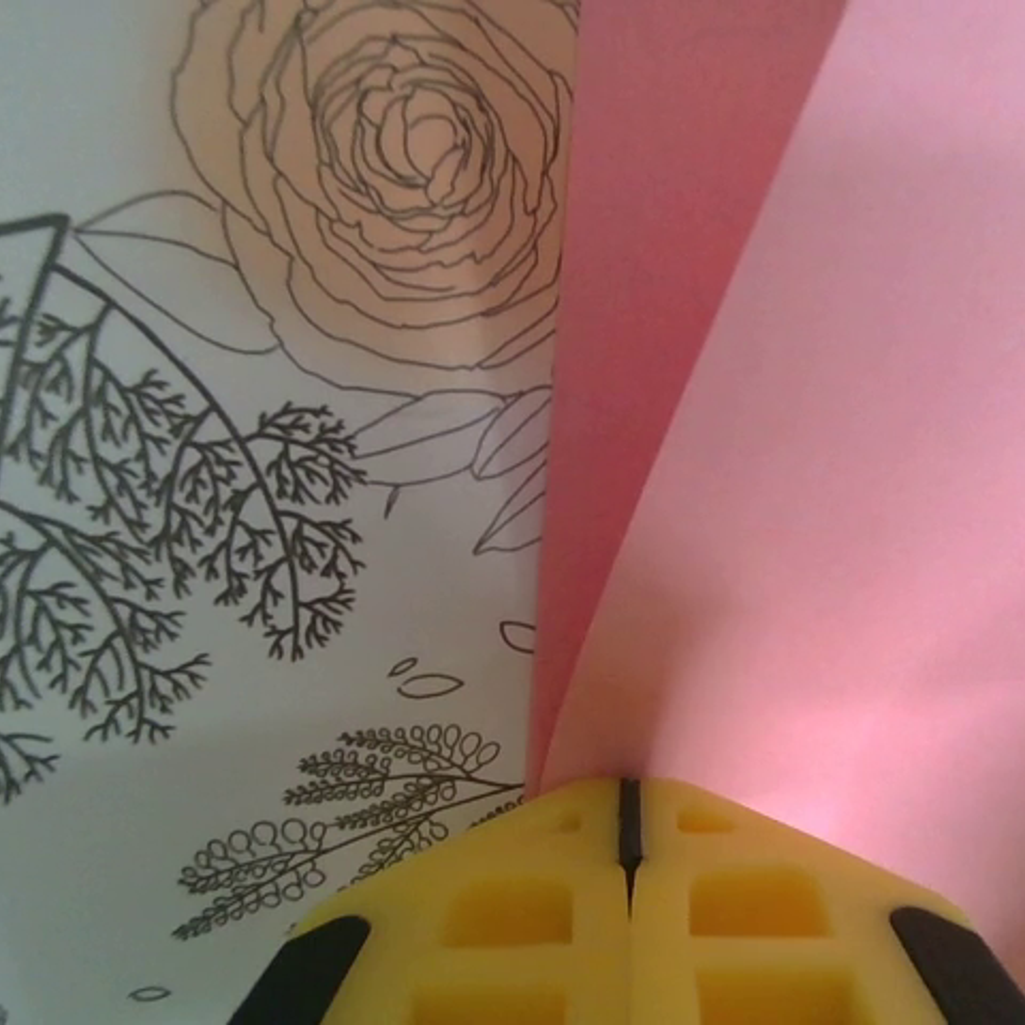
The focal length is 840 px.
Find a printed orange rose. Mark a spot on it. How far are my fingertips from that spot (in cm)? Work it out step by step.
Where the fingertips would meet: pixel (629, 818), depth ≈ 9.4 cm
Printed orange rose: pixel (376, 139), depth ≈ 6.8 cm
Ahead = object depth − fingertip depth = 6.8 − 9.4 = -2.6 cm
Right of the fingertips ≈ -2.1 cm
Down from the fingertips ≈ -6.5 cm
Total distance = √(ahead² + right² + down²) = √((-2.6)² + (-2.1)² + (-6.5)²) = 7.3 cm
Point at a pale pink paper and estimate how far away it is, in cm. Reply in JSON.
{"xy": [974, 464], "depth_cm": 9.6}
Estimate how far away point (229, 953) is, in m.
0.08
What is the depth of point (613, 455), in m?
0.08
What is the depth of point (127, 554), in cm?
6.9
